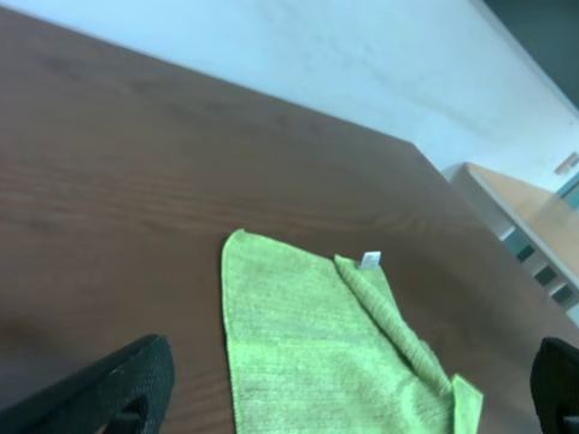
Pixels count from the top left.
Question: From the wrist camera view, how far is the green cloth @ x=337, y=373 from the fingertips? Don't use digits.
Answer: twenty-eight centimetres

